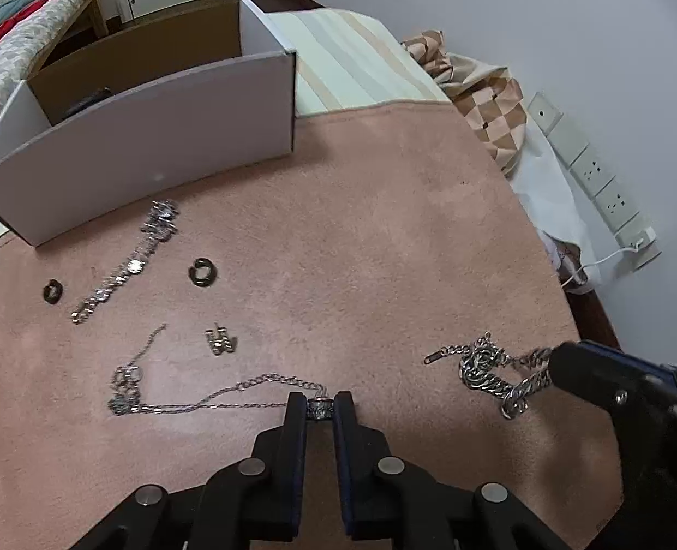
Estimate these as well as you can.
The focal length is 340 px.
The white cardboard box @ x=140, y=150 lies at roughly 5.5 in from the camera.
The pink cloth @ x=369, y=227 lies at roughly 6.8 in from the camera.
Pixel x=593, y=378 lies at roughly 3.5 in from the camera.
